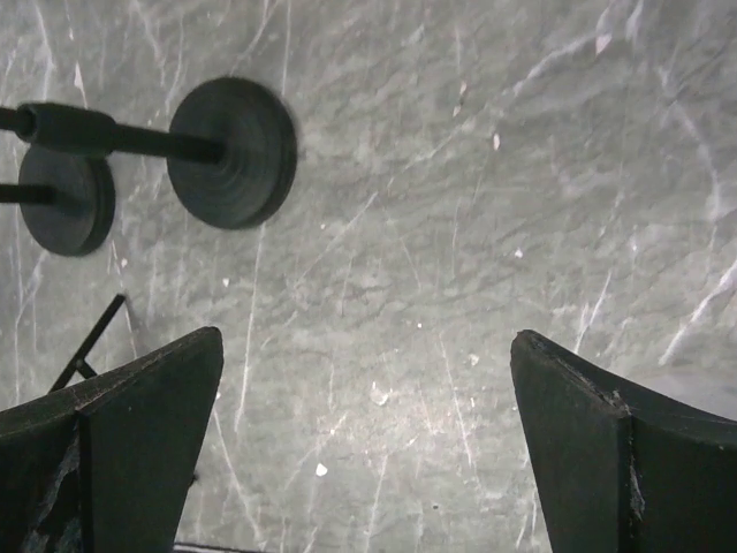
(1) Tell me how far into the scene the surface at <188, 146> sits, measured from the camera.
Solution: 13.0 in
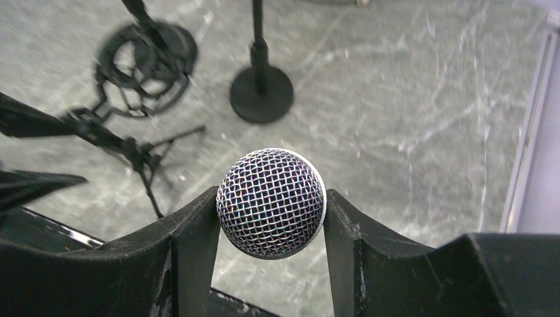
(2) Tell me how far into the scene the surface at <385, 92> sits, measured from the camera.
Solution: 20.0 in
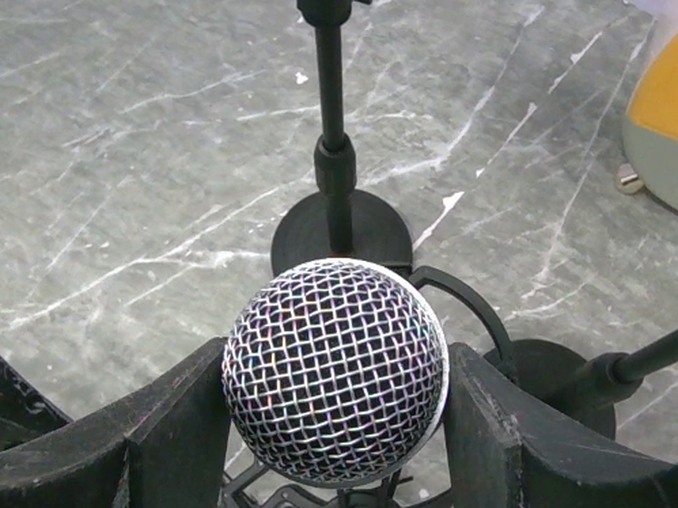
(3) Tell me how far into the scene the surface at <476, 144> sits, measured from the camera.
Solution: 19.9 in
